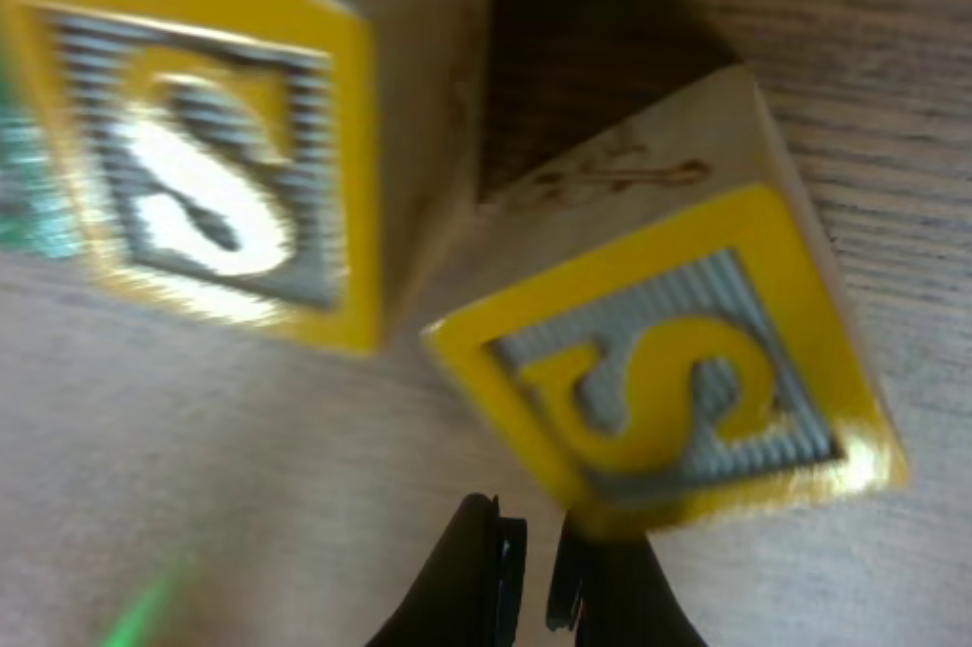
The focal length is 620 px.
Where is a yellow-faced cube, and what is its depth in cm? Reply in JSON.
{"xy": [253, 90], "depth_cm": 4.4}
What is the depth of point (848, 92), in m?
0.061
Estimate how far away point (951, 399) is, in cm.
7.8
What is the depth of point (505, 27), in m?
0.065
